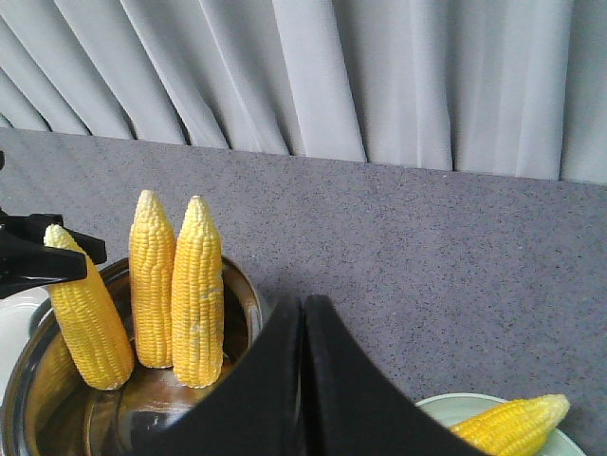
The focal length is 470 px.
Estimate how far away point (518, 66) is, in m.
0.511
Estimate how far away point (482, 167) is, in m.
0.634
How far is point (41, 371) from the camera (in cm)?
43.4
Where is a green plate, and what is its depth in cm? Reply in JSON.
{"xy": [450, 408], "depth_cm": 42.0}
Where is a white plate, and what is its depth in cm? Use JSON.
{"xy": [17, 308], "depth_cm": 65.6}
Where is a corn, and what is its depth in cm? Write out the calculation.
Pixel: (89, 322)
Opposite edges: (57, 318), (109, 295)
Span in the image = sqrt((109 - 57)^2 + (318 - 295)^2) = 57 px
Physical span ≈ 5.0 cm
Distance from the camera = focal length * physical span / span in the image = 470 * 5.0 / 57 = 41.2 cm
